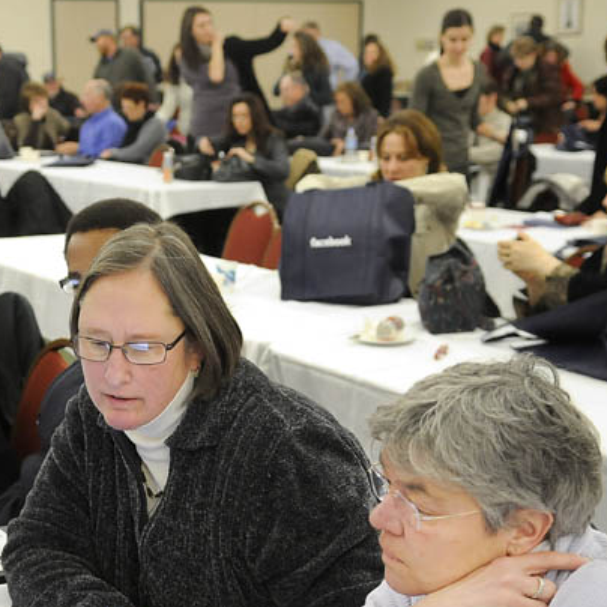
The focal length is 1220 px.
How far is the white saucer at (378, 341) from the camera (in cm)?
333.4
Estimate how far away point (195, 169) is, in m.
7.00
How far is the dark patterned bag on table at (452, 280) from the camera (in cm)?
343.0
